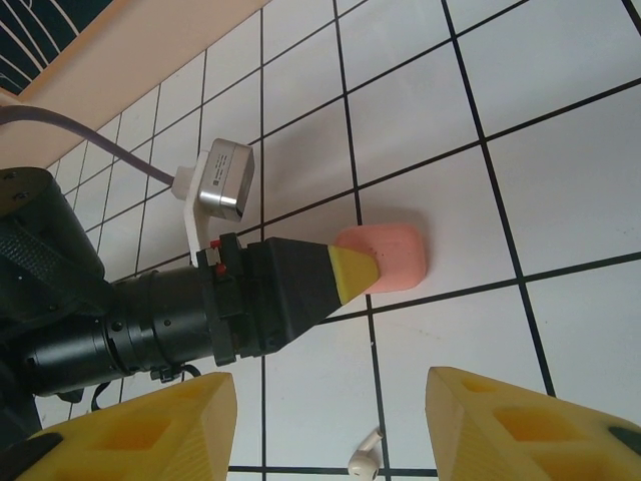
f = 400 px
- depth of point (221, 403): 3.3 in
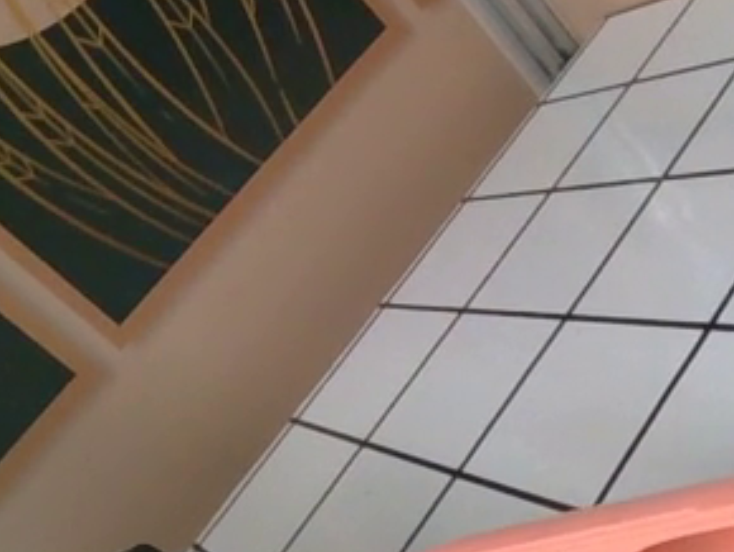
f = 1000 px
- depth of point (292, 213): 29.6 in
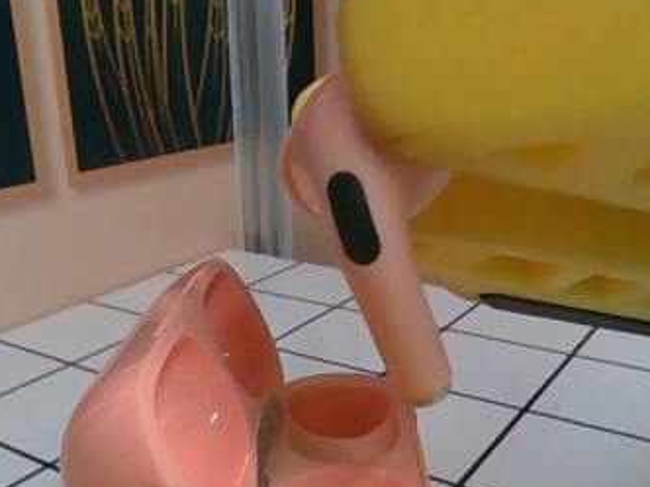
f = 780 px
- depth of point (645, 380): 20.1 in
